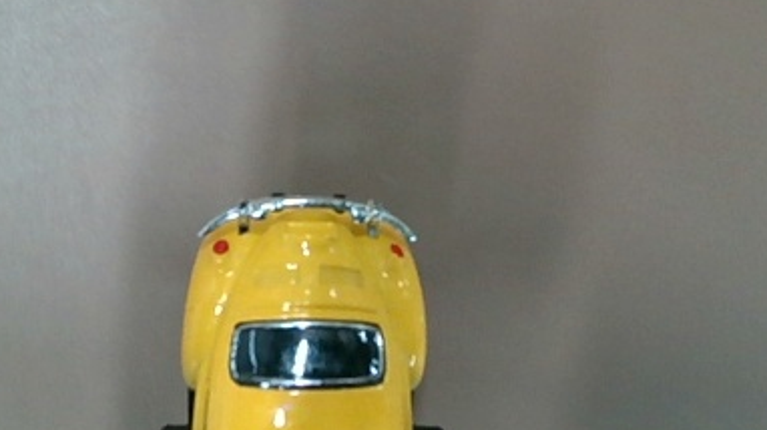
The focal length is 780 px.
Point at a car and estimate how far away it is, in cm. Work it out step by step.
Position in the image: (304, 368)
Edge pixels: (192, 421), (413, 424)
Apparent size = √((413 - 192)² + (424 - 421)²) = 221 px
Actual size ≈ 4.0 cm
Distance = focal length × actual size / apparent size = 780 × 4.0 / 221 = 14.1 cm
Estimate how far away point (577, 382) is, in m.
0.27
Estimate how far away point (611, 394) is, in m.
0.27
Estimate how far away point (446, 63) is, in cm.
24.1
